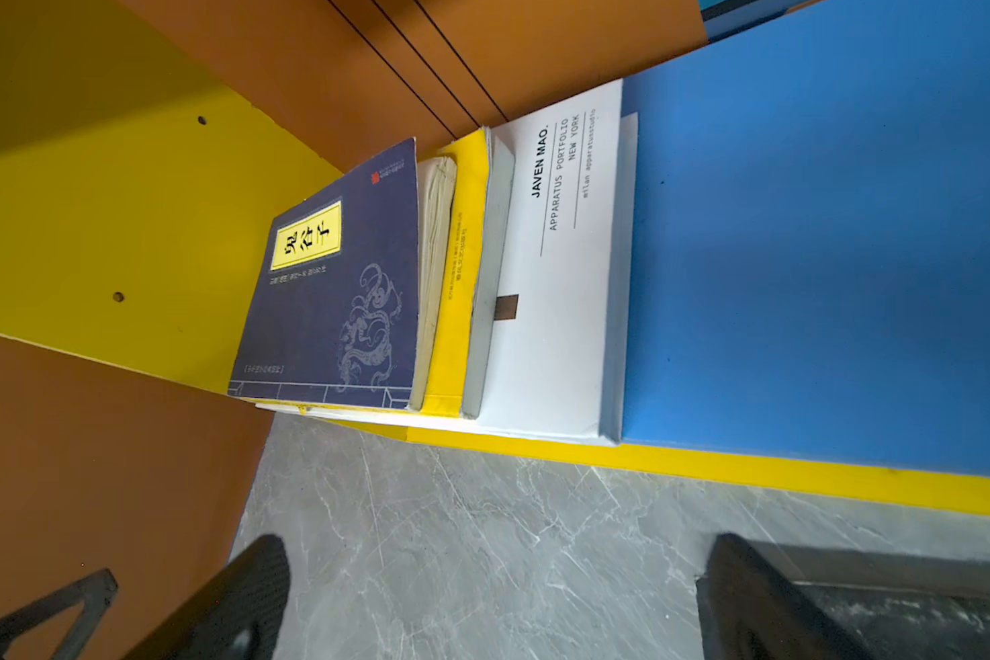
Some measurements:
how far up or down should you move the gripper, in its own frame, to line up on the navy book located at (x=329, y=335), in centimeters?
5.1 cm down.
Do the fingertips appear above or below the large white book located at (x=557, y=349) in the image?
Below.
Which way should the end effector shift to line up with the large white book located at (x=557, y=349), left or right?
Right.
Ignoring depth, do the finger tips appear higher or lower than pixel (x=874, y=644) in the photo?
Higher.
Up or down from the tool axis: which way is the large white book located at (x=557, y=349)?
Down.
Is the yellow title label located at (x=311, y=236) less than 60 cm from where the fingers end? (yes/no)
Yes.
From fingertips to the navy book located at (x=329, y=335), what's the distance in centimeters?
20.1 cm.
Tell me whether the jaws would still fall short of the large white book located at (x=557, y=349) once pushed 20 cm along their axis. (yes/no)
No.
